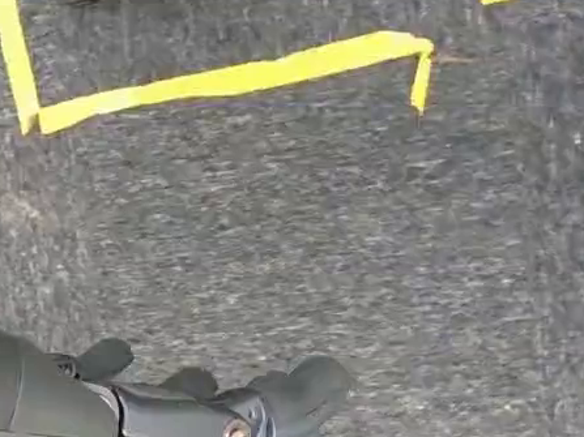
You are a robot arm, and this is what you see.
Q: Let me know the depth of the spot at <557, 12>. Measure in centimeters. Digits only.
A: 70.2
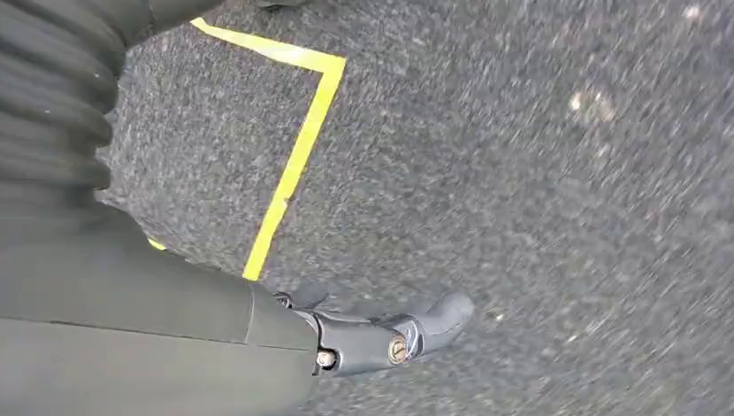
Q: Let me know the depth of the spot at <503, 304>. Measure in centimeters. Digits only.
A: 79.1
